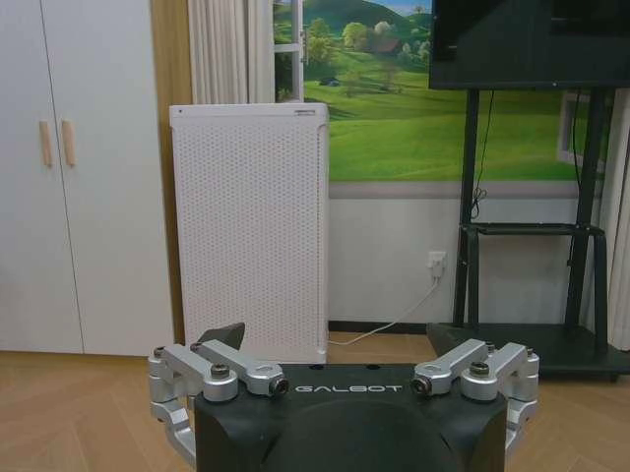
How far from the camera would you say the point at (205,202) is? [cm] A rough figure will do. 142 cm, roughly.
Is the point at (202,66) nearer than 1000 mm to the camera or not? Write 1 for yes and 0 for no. 0
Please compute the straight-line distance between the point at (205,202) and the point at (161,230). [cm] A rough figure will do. It comes to 22 cm.
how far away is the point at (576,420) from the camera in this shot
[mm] 1304 mm or so.
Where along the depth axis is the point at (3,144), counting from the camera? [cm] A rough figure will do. Roughly 148 cm.
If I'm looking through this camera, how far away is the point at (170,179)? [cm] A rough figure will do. Maybe 149 cm.
